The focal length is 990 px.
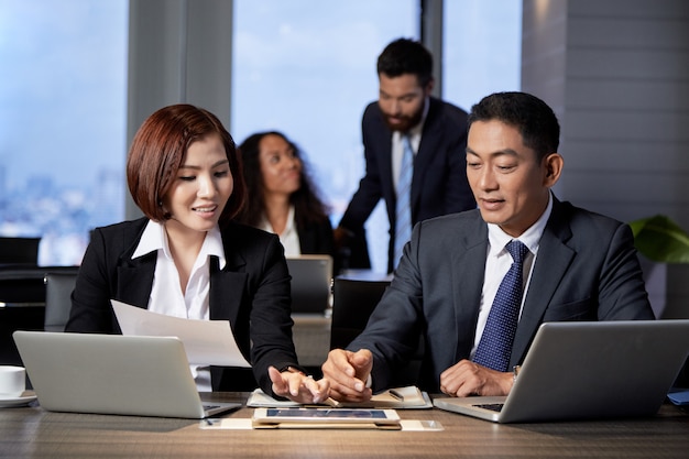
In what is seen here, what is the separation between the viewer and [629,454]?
152 cm

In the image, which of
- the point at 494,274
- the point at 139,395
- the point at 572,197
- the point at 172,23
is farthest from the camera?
the point at 172,23

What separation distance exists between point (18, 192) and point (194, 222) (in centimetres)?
449

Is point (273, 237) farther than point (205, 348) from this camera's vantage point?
Yes

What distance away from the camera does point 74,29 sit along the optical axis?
635cm

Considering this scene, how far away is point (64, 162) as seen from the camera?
6359mm

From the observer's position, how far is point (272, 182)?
468 centimetres

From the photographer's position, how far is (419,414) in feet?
5.91

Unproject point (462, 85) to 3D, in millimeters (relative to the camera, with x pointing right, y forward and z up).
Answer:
(804, 6699, 980)

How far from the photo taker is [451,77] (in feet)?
22.0

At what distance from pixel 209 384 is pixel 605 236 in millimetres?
1002

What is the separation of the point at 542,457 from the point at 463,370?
1.77 ft

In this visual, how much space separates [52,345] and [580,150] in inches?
152

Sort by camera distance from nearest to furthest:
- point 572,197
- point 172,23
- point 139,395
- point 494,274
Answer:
point 139,395
point 494,274
point 572,197
point 172,23

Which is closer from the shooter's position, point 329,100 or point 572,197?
point 572,197

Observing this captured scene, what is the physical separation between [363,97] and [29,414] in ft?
16.7

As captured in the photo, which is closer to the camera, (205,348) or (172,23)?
(205,348)

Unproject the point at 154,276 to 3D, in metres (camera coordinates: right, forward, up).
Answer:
(-0.44, 2.30, -0.11)

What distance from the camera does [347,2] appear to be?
661 cm

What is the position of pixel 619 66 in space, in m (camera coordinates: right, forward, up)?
(1.42, 5.09, 0.84)

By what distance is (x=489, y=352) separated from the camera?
7.44 ft

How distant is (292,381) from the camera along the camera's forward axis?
1841mm

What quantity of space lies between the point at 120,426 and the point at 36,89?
5.12 metres
